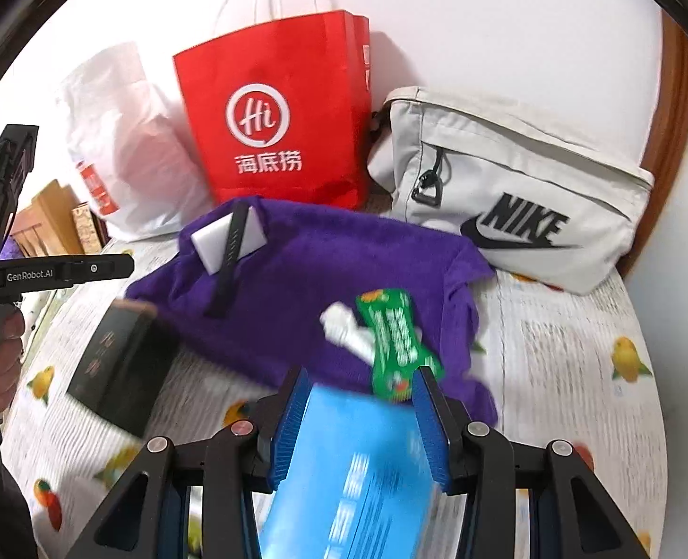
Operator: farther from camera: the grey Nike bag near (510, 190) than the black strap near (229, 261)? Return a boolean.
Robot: False
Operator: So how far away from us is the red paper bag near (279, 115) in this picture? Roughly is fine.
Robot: Approx. 296 millimeters.
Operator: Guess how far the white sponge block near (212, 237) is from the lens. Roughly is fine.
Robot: Approx. 310 millimeters.
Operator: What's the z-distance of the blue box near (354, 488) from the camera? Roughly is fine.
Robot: Approx. 127 millimeters.
